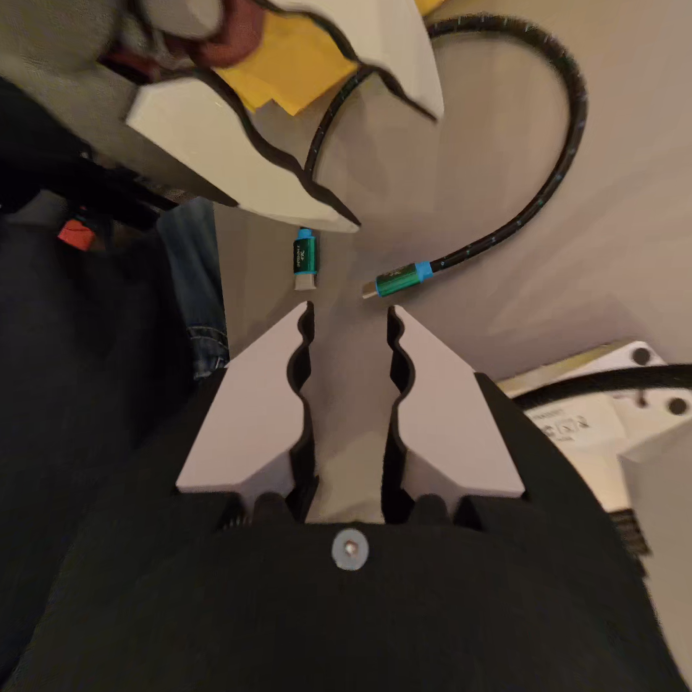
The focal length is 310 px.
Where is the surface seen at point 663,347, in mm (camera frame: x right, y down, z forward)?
(144, 1, 138)

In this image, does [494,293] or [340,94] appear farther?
[340,94]

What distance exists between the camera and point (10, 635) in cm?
16.8

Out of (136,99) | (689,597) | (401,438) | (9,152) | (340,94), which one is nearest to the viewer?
(401,438)

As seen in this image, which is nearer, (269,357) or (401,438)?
(401,438)

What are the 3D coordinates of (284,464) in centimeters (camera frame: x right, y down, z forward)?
(-1.4, 2.6, 6.9)

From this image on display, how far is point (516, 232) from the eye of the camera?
169 mm

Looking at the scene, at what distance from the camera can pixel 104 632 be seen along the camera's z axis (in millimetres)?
42

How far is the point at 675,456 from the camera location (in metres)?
0.13

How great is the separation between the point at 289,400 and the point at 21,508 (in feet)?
0.65

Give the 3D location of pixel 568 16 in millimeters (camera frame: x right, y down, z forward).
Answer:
(123, -182, 164)

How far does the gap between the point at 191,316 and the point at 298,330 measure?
8.65 inches

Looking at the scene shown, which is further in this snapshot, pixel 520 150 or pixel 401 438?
pixel 520 150

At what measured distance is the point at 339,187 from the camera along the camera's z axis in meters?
0.23

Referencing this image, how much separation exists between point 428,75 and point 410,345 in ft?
0.32

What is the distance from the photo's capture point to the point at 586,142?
0.513ft

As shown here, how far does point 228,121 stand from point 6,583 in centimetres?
25.1

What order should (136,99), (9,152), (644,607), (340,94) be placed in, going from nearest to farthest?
1. (644,607)
2. (136,99)
3. (340,94)
4. (9,152)

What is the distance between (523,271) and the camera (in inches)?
6.57

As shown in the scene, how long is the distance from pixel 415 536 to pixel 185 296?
11.98 inches

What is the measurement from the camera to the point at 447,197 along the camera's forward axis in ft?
0.62

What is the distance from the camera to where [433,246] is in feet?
0.63

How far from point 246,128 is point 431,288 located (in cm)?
12.8
